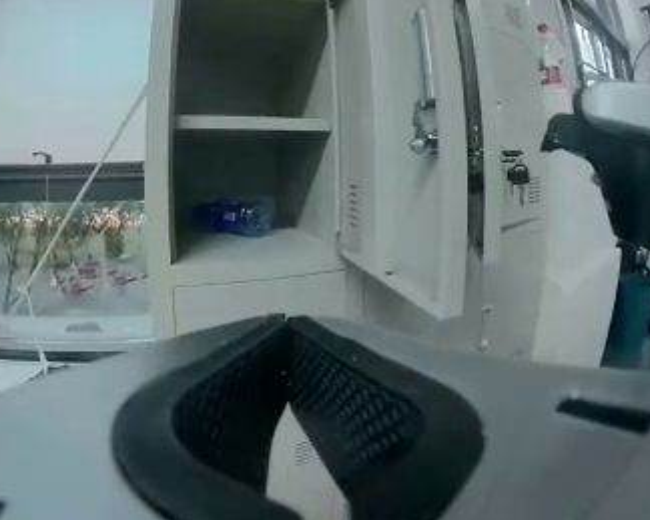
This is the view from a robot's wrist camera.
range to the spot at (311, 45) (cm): 47.5
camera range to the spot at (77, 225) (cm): 89.3
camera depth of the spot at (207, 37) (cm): 48.2
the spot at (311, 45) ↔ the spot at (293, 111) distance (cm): 16.3
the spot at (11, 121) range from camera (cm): 66.4
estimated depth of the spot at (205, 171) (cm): 70.0
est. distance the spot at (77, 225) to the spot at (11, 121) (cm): 46.8
